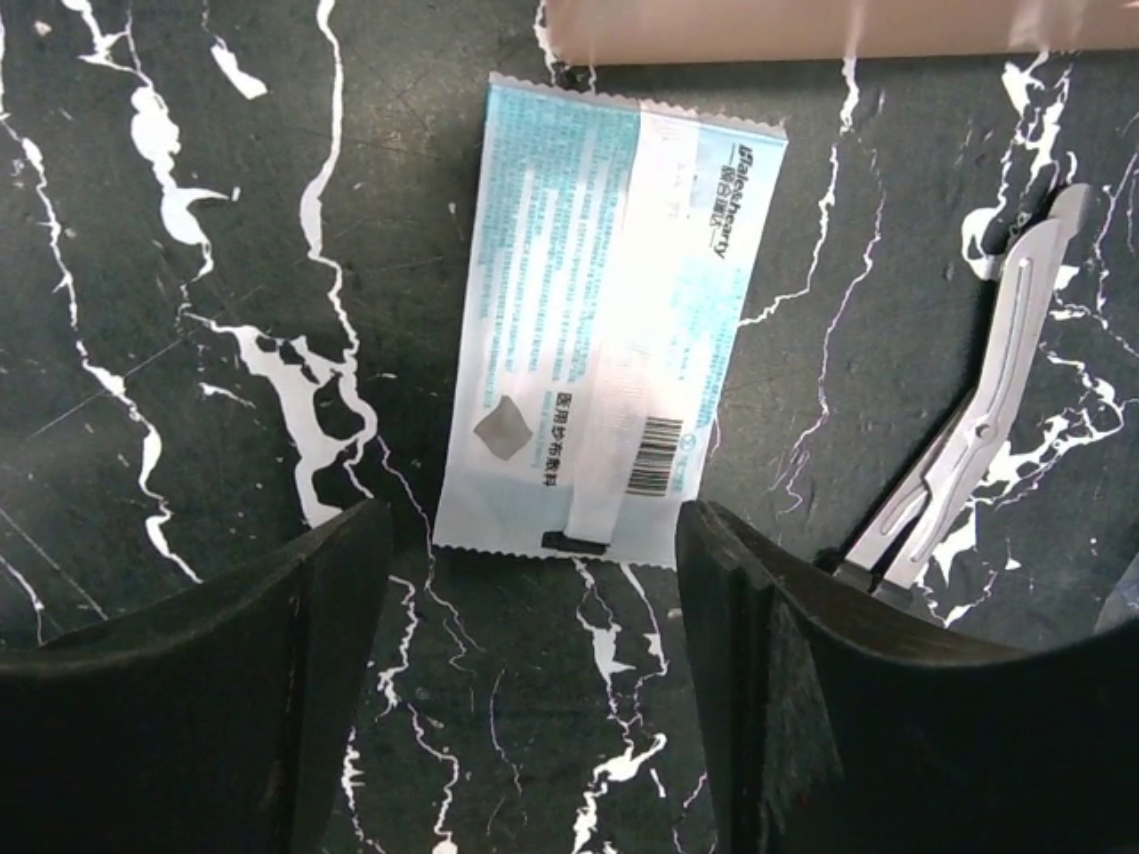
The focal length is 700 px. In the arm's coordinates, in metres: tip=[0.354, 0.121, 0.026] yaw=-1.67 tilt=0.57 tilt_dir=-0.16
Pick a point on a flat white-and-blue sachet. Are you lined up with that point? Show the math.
Flat white-and-blue sachet: pixel (605, 312)
Spot straight below the gripper: (531, 491)
Offset right in the image ≈ 0.016 m
Offset up in the image ≈ 0.041 m
Image right, in the arm's axes = (cos(yaw), sin(yaw)) = (cos(-1.67), sin(-1.67)) = (-0.099, -0.995)
Image up, in the arm's axes = (-sin(yaw), cos(yaw)) = (0.995, -0.099)
Move = offset right · image right + offset up · image up = 0.016 · (-0.099, -0.995) + 0.041 · (0.995, -0.099) = (0.039, -0.020) m
New position = tip + move = (0.354, 0.121) + (0.039, -0.020) = (0.393, 0.101) m
Distance to move = √(0.039² + (-0.020)²) = 0.044 m
Lined up (within 0.02 m)? 0.044 ≥ 0.02, so no
